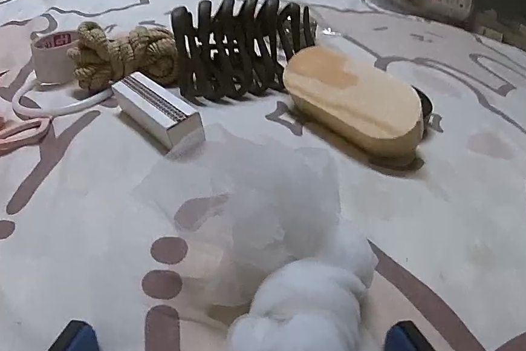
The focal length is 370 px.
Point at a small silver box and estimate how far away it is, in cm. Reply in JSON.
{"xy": [161, 111], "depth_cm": 17.4}
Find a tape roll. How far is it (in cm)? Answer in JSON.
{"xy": [52, 56], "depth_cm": 22.2}
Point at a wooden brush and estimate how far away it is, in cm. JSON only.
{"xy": [354, 108], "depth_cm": 17.7}
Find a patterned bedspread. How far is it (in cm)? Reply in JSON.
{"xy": [514, 232], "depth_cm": 14.8}
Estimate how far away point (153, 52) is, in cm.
21.6
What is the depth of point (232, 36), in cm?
20.9
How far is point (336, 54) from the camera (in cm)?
19.2
